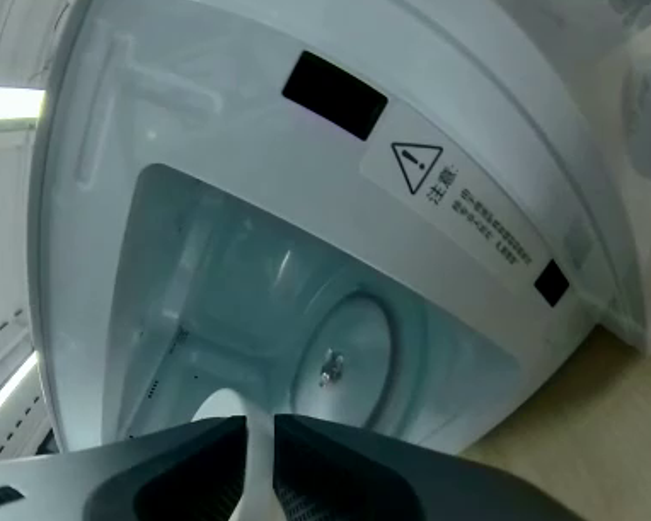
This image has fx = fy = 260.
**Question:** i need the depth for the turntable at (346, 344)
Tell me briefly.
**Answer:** The depth is 10.5 inches.

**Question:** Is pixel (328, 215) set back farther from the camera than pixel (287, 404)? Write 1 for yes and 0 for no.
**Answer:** 0

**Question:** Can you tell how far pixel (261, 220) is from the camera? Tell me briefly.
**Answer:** Maybe 12.8 inches.

